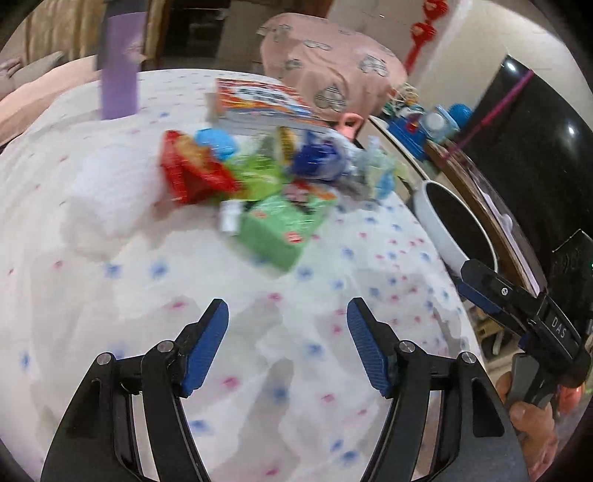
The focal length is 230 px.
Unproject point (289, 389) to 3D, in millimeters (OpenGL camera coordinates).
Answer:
(-4, -96, -126)

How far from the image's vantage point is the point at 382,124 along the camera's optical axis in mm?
1211

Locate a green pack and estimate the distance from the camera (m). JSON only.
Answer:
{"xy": [282, 226], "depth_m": 0.169}

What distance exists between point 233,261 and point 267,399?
0.336ft

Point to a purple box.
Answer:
(118, 66)

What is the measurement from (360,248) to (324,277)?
0.060 metres

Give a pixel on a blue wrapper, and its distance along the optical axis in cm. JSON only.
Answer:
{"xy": [315, 159], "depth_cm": 18.0}

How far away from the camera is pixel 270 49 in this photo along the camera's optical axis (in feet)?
4.234

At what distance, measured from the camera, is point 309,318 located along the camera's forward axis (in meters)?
0.162

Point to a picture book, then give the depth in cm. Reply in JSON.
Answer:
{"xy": [259, 107], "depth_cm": 28.1}

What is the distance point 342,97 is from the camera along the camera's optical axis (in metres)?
1.201

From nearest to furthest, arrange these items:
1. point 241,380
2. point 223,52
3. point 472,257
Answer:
point 241,380 → point 472,257 → point 223,52

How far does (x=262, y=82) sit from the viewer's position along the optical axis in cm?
35.9

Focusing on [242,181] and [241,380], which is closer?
[241,380]

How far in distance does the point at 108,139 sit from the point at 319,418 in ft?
1.163

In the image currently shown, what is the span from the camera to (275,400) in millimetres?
119

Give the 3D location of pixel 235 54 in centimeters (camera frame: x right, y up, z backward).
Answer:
(-80.3, 261.5, -232.3)

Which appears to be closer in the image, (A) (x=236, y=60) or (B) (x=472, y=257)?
(B) (x=472, y=257)

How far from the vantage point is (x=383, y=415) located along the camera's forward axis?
5.11 inches

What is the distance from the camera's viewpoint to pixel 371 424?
0.404ft

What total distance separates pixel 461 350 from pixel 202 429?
0.267 metres

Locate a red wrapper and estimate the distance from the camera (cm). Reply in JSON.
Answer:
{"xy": [189, 174], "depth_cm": 14.9}

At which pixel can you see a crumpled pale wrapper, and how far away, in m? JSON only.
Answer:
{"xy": [378, 170], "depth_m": 0.236}
